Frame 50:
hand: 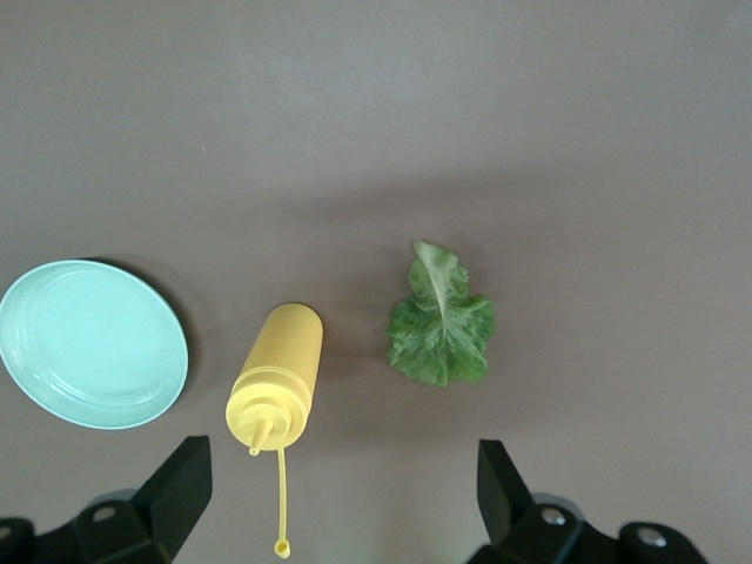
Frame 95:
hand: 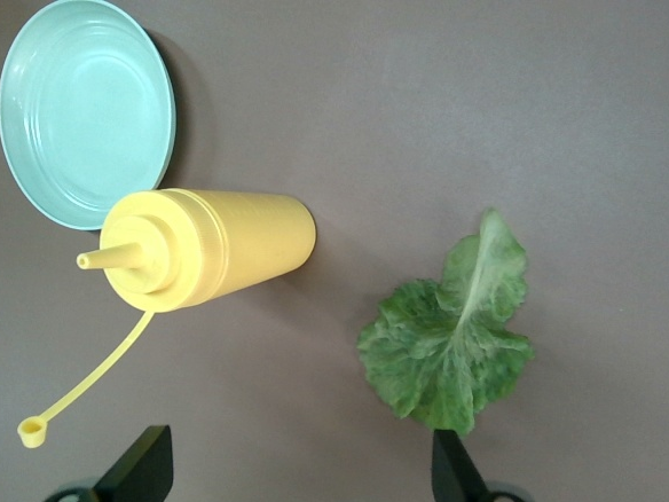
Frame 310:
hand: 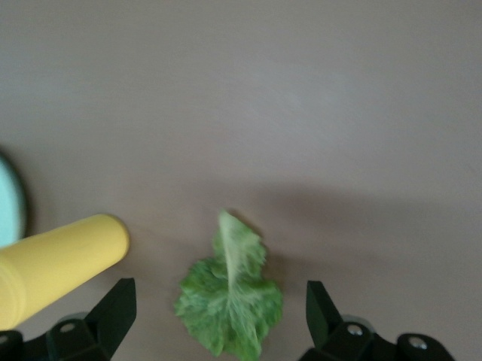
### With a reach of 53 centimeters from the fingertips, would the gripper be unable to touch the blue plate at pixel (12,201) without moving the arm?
no

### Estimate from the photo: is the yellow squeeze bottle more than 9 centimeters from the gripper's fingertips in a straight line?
yes

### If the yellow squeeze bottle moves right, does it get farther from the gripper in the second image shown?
no

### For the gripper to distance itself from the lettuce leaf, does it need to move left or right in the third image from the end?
left

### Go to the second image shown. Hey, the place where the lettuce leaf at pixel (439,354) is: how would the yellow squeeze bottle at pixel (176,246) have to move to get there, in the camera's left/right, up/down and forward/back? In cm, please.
right by 15.2 centimeters, down by 7.2 centimeters and forward by 12.0 centimeters

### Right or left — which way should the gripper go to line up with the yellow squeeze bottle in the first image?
left

